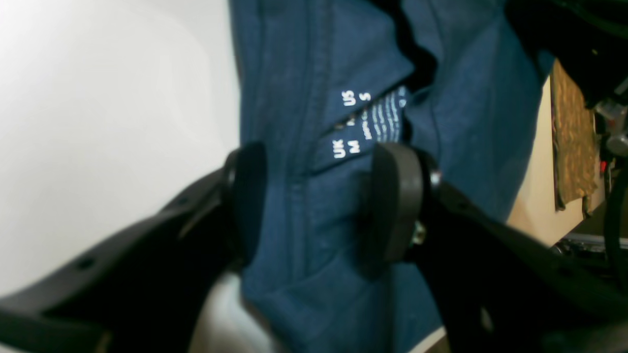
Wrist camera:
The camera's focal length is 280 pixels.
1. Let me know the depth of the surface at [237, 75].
9.8 cm.
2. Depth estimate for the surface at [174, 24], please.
9.6 cm.
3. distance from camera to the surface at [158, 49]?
9.3 cm.
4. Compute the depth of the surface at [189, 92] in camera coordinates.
9.8 cm.
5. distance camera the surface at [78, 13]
8.1 cm.
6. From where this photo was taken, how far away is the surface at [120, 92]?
8.6 cm.
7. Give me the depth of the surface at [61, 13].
7.8 cm.
